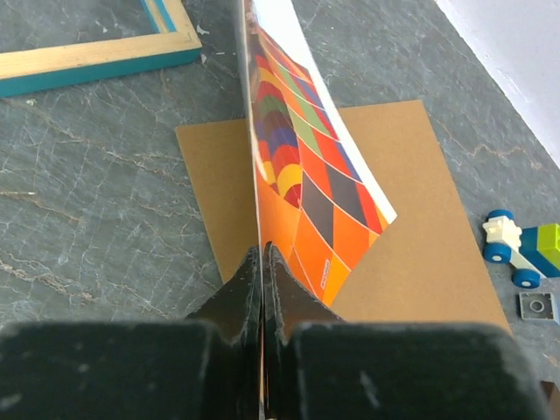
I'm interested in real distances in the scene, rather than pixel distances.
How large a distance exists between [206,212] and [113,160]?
0.07m

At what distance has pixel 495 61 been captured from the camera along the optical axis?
1.897 ft

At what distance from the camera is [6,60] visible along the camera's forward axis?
0.20m

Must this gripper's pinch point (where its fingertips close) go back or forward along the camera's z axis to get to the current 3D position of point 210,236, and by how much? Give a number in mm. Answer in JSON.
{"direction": "forward", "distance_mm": 110}

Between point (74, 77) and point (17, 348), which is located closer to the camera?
point (17, 348)

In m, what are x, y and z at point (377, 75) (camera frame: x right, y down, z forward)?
(0.106, -0.146, 0.414)

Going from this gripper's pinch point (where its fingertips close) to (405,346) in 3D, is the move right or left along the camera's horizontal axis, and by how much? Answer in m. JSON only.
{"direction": "right", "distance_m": 0.017}

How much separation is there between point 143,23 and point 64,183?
0.442ft

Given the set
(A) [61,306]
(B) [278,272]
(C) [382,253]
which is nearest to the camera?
(B) [278,272]

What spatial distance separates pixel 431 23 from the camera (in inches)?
20.09

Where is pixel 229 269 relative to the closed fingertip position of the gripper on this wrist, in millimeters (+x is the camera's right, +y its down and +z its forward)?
(-28, 24, 112)

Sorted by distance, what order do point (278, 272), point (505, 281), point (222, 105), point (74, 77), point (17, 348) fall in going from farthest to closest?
point (505, 281) > point (222, 105) > point (74, 77) > point (278, 272) > point (17, 348)

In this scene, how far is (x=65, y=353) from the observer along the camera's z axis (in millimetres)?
31

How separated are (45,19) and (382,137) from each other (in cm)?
30.1

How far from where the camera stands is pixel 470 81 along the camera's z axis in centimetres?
53.2

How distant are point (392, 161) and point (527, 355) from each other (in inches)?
11.39

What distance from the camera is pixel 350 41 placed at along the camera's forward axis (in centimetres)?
40.3

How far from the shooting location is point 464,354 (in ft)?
0.11

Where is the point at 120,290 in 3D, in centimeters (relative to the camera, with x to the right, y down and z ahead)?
(-9.5, 4.8, 22.2)

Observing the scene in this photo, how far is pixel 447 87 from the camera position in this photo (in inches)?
19.44

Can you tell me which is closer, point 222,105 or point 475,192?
point 222,105

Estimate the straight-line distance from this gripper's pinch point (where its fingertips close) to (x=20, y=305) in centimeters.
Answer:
14.2

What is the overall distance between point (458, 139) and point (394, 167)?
145 mm

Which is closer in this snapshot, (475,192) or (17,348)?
(17,348)

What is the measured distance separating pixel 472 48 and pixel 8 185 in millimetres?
603

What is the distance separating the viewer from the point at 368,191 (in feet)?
1.14

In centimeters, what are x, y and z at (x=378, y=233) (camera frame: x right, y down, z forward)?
(9.0, 2.1, 35.0)
